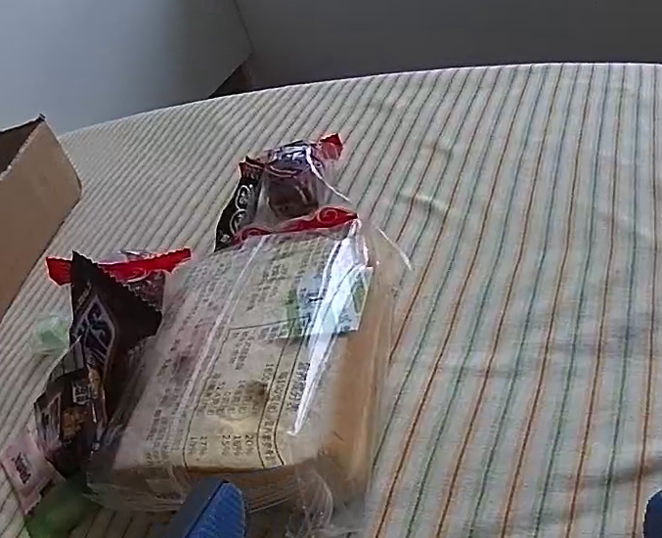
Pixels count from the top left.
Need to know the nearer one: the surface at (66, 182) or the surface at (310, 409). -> surface at (310, 409)
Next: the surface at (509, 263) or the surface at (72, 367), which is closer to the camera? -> surface at (72, 367)
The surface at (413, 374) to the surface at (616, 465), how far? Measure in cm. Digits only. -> 7.8
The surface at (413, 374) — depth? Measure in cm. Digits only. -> 20.9
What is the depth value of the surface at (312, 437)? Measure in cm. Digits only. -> 16.3
